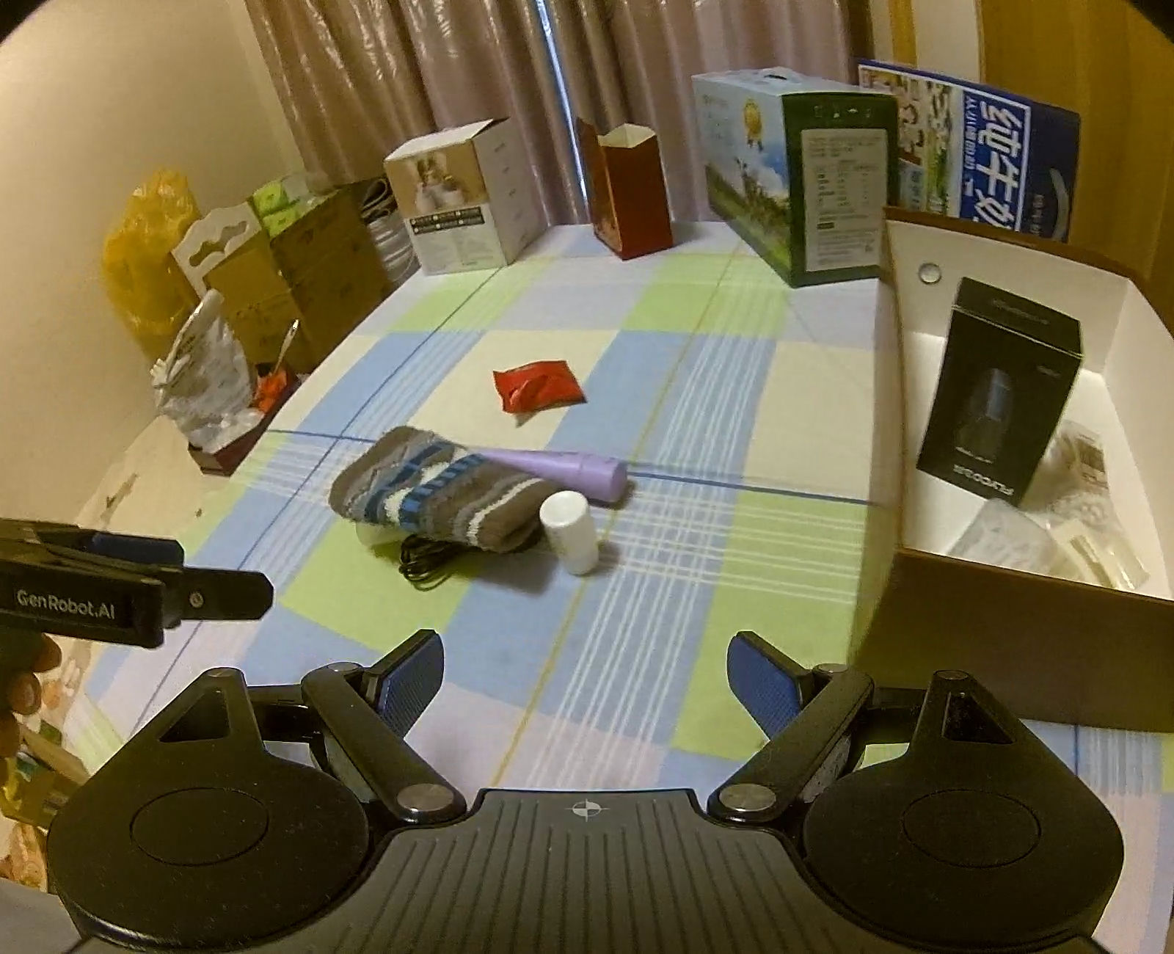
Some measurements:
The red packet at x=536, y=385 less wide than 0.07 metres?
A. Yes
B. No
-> A.
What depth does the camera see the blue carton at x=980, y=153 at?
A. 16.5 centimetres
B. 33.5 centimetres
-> B.
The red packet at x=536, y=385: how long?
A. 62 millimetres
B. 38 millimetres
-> A.
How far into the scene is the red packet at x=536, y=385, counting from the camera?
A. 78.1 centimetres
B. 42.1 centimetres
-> B.
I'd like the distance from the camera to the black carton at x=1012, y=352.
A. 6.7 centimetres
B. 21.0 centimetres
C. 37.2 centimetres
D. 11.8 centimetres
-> B.
